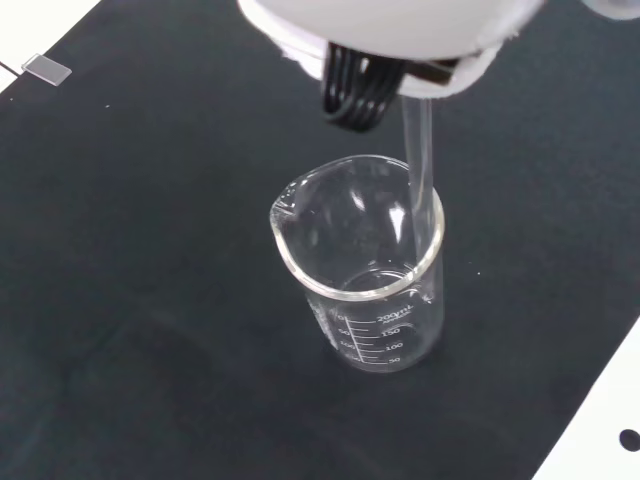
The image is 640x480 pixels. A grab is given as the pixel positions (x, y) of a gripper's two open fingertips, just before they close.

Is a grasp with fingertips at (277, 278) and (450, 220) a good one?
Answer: Yes

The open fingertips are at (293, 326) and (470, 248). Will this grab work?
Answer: Yes

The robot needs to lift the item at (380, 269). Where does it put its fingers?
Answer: [[266, 278], [465, 230]]

